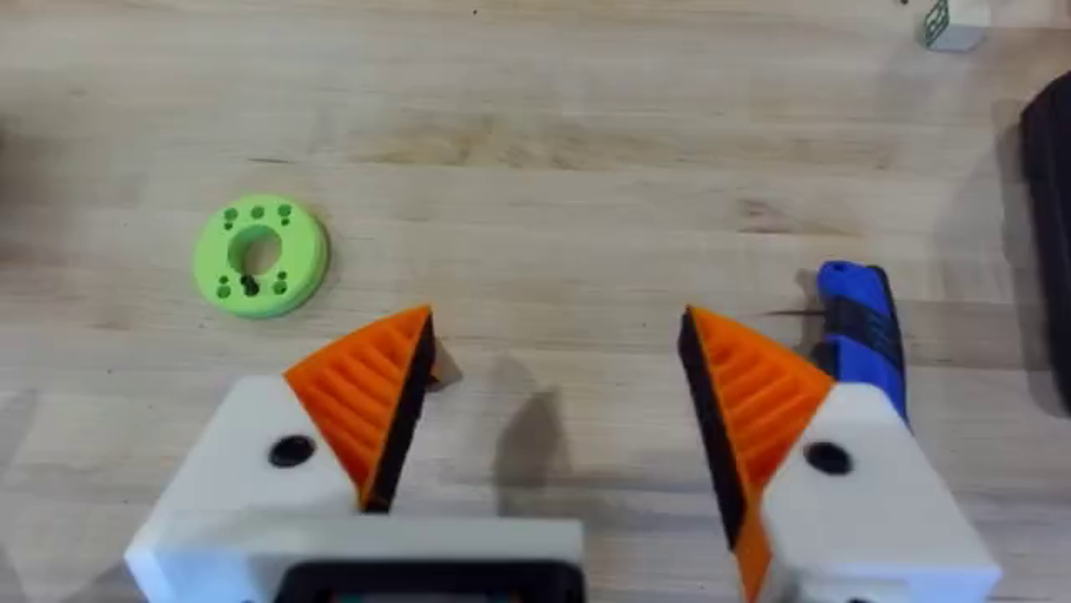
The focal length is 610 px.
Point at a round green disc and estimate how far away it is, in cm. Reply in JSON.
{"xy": [255, 295], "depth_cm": 41.3}
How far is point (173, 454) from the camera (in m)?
0.403
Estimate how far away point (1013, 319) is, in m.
0.418
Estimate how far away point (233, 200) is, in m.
0.456
